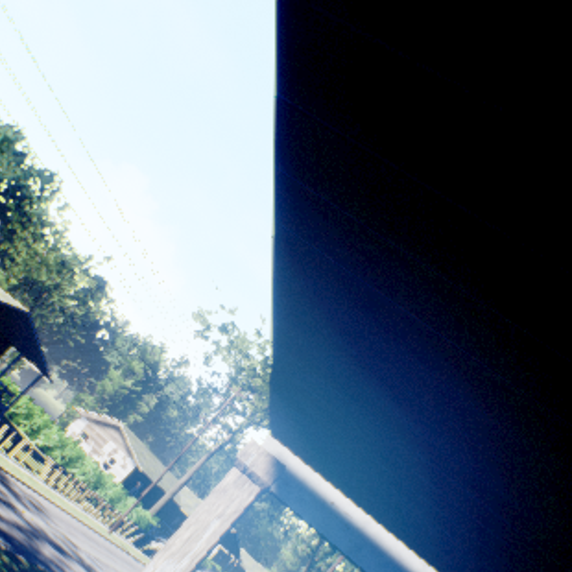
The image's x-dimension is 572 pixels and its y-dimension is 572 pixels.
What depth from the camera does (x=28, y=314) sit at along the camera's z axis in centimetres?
3707

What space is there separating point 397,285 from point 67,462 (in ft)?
151

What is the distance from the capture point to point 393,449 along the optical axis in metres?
2.56

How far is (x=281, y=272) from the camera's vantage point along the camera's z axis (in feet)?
6.81

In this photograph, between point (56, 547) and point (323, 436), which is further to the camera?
point (56, 547)

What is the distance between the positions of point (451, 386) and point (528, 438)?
26 cm

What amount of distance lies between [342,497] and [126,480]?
181ft

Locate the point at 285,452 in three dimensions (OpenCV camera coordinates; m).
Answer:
(0.00, 1.17, 3.97)

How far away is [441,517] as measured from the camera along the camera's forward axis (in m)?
2.78

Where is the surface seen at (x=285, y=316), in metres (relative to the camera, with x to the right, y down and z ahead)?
(-0.01, 0.13, 2.33)

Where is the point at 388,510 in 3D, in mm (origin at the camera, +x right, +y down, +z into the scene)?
(599, 1316, 3343)

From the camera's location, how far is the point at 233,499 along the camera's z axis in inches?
145

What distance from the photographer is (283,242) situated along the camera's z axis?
1919 millimetres

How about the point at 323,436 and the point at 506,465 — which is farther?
the point at 323,436

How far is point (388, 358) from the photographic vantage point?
1.99 metres

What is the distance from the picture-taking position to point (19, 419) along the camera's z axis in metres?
46.1

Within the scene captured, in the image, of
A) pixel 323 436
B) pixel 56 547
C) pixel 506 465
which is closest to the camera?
pixel 506 465

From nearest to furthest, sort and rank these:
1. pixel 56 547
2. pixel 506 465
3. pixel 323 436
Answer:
pixel 506 465 < pixel 323 436 < pixel 56 547

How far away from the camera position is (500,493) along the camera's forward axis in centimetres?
214

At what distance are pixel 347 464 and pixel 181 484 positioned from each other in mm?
42091

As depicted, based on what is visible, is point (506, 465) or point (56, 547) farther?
point (56, 547)

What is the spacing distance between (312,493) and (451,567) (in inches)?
38.1

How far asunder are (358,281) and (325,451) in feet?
6.04
